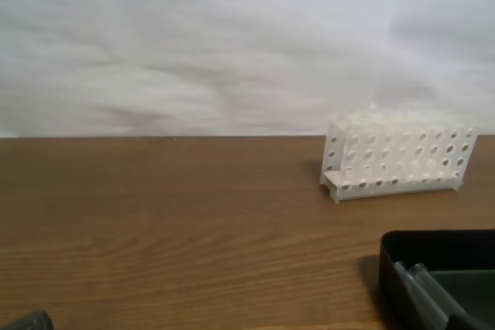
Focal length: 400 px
Query: length the rack seen at (x=397, y=156) please
Give it in m. Answer in JSON.
Result: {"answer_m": 0.183}
Query: What width must the gripper clear to close on the rack seen at (x=397, y=156)? Give it in m. Answer in JSON.
Result: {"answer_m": 0.096}
Query: When you look at this photo, can you tell me which of the two, the rack seen at (x=397, y=156) or the tray seen at (x=407, y=290), is positioned farther away from the camera that took it? Answer in JSON.
Result: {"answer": "rack"}
